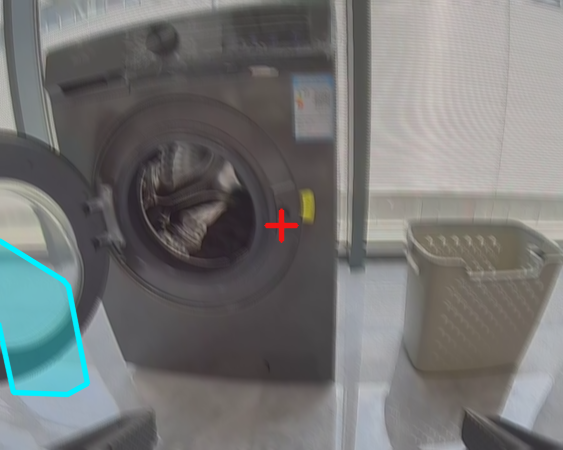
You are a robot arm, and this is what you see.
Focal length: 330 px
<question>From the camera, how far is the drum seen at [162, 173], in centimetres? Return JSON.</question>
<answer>{"value_cm": 65.0}</answer>
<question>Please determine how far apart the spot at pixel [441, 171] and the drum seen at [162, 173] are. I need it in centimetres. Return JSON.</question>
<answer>{"value_cm": 109.8}</answer>
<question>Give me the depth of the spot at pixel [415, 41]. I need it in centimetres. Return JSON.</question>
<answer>{"value_cm": 108.3}</answer>
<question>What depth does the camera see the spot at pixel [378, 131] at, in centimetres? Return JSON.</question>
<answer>{"value_cm": 123.4}</answer>
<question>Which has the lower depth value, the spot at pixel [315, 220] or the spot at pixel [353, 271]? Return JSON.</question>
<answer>{"value": "spot at pixel [315, 220]"}</answer>
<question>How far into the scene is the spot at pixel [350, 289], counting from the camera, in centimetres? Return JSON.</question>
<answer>{"value_cm": 120.0}</answer>
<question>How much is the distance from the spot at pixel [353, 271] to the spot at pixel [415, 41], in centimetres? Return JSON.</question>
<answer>{"value_cm": 93.7}</answer>
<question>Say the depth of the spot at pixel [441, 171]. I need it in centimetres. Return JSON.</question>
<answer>{"value_cm": 127.0}</answer>
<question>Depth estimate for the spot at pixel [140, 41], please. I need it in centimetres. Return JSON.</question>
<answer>{"value_cm": 52.9}</answer>
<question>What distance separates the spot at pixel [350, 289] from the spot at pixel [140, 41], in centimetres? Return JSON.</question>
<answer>{"value_cm": 102.0}</answer>
